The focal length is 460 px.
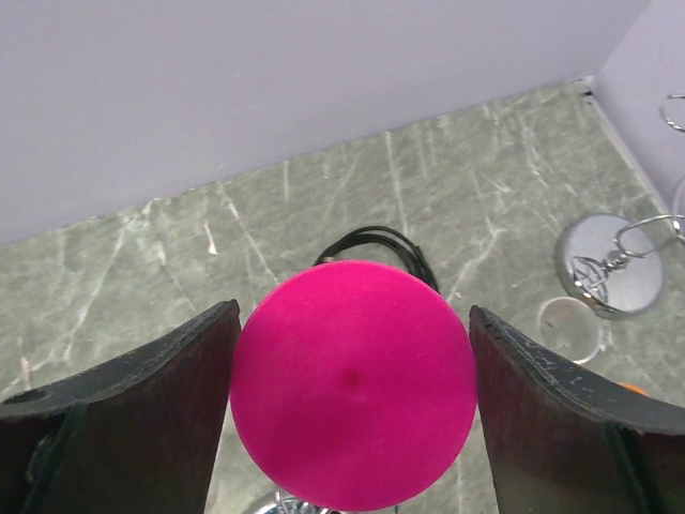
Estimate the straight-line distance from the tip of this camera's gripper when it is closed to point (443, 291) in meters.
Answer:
0.44

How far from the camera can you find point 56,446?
0.212 ft

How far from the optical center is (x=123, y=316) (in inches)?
21.24

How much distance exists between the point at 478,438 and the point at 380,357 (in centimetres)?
44.0

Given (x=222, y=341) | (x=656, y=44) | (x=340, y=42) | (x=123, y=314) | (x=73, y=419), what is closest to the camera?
(x=73, y=419)

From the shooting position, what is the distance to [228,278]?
1.846 feet

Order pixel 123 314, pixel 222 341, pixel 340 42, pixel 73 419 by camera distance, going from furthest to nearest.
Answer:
pixel 123 314 → pixel 340 42 → pixel 222 341 → pixel 73 419

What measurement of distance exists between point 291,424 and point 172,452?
42 mm

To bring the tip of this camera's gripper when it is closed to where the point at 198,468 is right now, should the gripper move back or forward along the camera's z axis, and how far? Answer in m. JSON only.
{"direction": "back", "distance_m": 0.036}

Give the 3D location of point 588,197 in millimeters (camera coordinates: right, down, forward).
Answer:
(354, -85, 639)

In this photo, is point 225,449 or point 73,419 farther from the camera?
point 225,449

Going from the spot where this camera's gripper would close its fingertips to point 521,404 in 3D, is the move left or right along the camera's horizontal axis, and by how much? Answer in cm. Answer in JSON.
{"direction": "right", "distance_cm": 3.3}

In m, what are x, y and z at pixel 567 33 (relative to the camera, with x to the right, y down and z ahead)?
(0.310, -0.306, 0.611)

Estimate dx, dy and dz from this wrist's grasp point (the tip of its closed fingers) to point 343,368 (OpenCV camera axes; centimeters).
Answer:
(-0.4, 1.4, -1.5)

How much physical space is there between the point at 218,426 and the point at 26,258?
0.54 meters

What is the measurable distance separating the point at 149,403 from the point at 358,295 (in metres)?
0.06

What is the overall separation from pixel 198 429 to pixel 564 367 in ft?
0.28

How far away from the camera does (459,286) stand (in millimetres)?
576

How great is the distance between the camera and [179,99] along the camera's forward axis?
0.47 meters

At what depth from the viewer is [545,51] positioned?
62.9cm

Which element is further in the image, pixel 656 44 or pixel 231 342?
pixel 656 44

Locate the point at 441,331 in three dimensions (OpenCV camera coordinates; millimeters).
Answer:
(29, 22, 132)

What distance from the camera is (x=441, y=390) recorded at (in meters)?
0.13

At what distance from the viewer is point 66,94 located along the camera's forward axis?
1.398ft

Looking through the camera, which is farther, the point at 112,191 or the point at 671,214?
the point at 671,214

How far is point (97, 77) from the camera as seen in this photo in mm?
422

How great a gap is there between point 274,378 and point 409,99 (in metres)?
0.55
